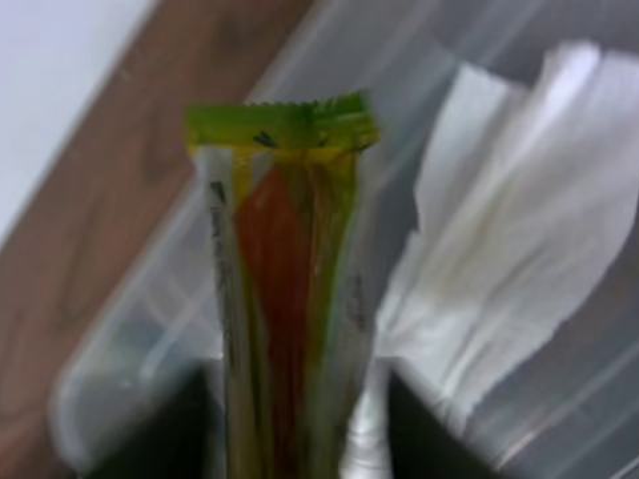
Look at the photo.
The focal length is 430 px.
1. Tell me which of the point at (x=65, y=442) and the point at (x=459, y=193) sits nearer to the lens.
point at (x=459, y=193)
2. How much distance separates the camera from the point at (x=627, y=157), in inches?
5.9
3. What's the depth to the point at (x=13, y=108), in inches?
10.9
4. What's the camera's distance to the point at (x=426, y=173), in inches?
7.3
